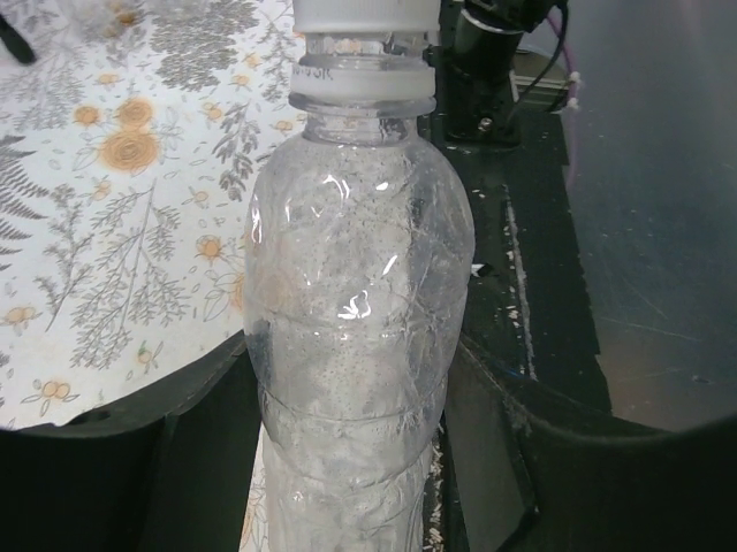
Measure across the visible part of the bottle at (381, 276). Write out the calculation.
Real span ≈ 5.3 cm
Edges: (245, 276), (469, 276)
Span in pixels = 469 − 245 = 224 px
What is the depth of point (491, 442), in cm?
8.7
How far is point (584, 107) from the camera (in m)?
0.450
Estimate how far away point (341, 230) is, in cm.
9.2
